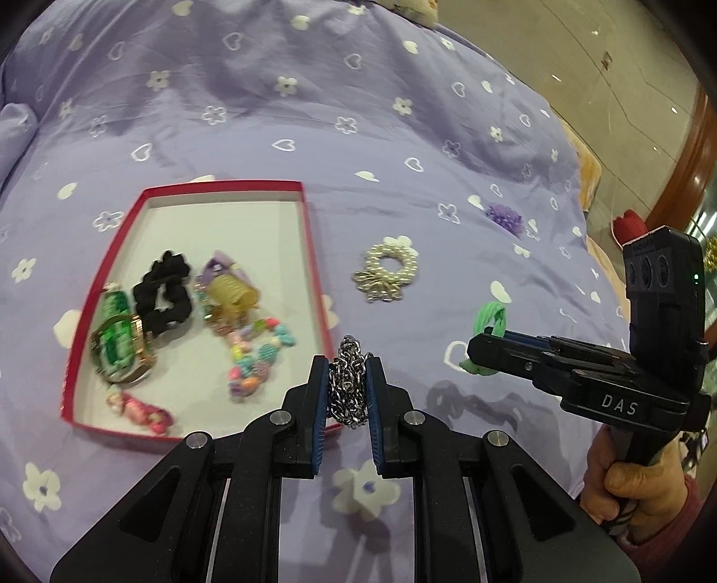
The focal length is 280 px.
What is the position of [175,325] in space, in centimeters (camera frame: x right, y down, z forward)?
(-13.7, 2.4, 19.1)

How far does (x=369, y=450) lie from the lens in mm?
162

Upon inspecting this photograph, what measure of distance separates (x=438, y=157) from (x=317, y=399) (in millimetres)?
576

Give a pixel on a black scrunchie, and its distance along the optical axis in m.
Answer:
[162, 291], 0.206 m

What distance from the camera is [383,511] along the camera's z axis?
12.5 cm

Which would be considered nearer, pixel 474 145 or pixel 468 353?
pixel 468 353

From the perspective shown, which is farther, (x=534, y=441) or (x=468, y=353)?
(x=534, y=441)

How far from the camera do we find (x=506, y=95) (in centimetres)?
50.1

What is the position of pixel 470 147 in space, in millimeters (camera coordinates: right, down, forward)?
(284, -337, 520)

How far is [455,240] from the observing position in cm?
36.8

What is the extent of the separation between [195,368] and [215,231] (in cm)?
16.1

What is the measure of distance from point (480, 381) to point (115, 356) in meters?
0.314

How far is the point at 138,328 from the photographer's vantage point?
16.2 cm

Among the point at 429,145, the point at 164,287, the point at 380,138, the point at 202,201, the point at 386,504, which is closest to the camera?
the point at 386,504

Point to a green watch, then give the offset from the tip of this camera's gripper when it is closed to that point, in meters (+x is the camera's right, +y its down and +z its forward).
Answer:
[118, 345], offset (-0.181, 0.005, 0.032)

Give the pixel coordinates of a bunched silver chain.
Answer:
[350,385]

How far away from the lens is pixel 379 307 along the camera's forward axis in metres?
0.259

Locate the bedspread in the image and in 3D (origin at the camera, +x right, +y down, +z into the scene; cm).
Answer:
(313, 112), at (-6.0, -33.9, 43.1)

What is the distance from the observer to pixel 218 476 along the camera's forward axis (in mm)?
62

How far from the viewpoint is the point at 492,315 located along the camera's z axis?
6.33 inches

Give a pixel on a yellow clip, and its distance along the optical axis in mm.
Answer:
(231,293), 189 mm

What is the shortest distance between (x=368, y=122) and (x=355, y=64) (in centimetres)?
13.7

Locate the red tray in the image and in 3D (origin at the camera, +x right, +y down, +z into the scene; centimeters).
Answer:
(305, 234), at (-4.2, -6.2, 27.8)
